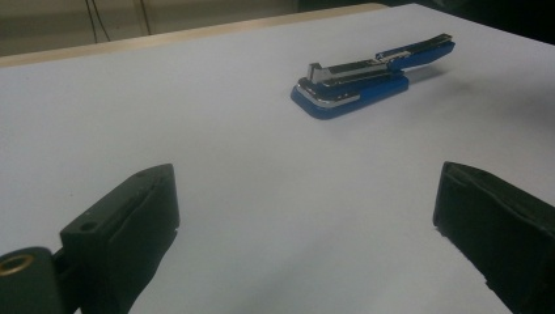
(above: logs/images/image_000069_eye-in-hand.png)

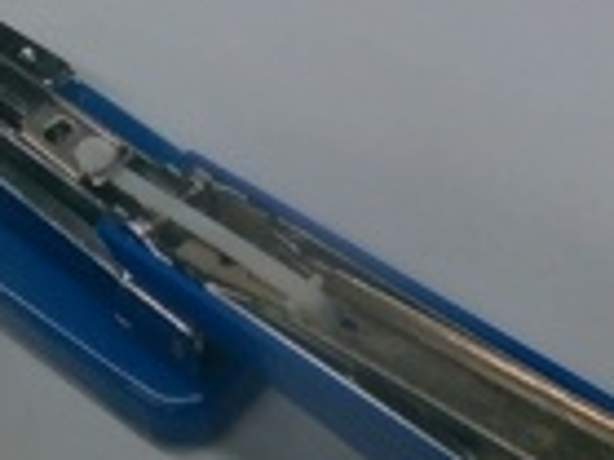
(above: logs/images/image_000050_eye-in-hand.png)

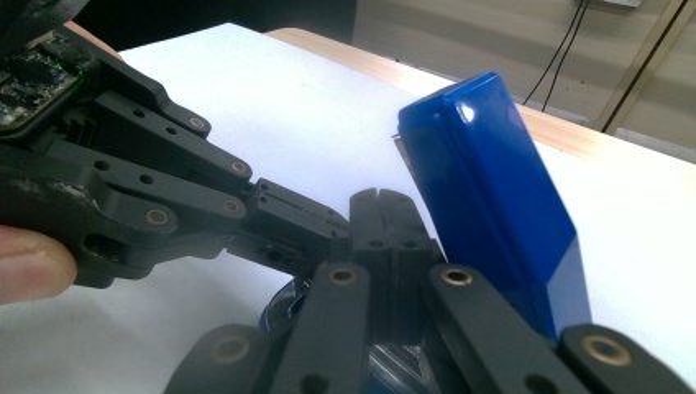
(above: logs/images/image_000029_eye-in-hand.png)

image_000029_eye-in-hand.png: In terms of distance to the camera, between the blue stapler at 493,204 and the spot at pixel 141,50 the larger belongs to the spot at pixel 141,50.
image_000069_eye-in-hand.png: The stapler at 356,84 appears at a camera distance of 11 inches.
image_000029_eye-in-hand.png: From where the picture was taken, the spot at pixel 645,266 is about 7 inches away.
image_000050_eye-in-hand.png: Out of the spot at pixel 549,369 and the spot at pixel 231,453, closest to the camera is the spot at pixel 549,369.
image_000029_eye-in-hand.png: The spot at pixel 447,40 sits 51 inches from the camera.
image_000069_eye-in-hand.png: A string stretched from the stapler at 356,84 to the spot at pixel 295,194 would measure 6 inches.
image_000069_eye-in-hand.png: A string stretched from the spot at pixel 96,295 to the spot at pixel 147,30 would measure 61 inches.
